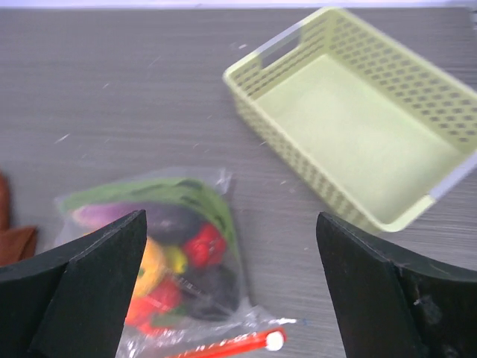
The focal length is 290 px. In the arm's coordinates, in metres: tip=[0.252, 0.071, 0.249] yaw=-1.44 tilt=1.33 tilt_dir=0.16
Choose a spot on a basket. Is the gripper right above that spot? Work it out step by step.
Basket: pixel (373, 124)
Going straight down, the gripper lands at: (254, 281)
Error right in the picture ≈ 0.183 m
Error up in the picture ≈ 0.215 m
Picture right, in the arm's axes = (cos(yaw), sin(yaw)) = (cos(-1.44), sin(-1.44)) = (0.130, -0.991)
Picture up, in the arm's axes = (-sin(yaw), cos(yaw)) = (0.991, 0.130)
Move = error right × picture right + error up × picture up = 0.183 × (0.130, -0.991) + 0.215 × (0.991, 0.130) = (0.237, -0.153) m
Goal = tip + move = (0.252, 0.071) + (0.237, -0.153) = (0.489, -0.082) m
Distance to move = √(0.237² + (-0.153)²) = 0.282 m
Lined up (within 0.02 m)? 0.282 ≥ 0.02, so no
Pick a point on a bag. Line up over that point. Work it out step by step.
Bag: pixel (191, 309)
Going straight down, the gripper lands at: (254, 281)
Error right in the picture ≈ -0.066 m
Error up in the picture ≈ -0.036 m
Picture right, in the arm's axes = (cos(yaw), sin(yaw)) = (cos(-1.44), sin(-1.44)) = (0.130, -0.991)
Picture up, in the arm's axes = (-sin(yaw), cos(yaw)) = (0.991, 0.130)
Move = error right × picture right + error up × picture up = -0.066 × (0.130, -0.991) + (-0.036) × (0.991, 0.130) = (-0.044, 0.061) m
Goal = tip + move = (0.252, 0.071) + (-0.044, 0.061) = (0.208, 0.132) m
Distance to move = √((-0.044)² + 0.061²) = 0.075 m
Lined up to begin with (within 0.02 m)? 0.075 ≥ 0.02, so no
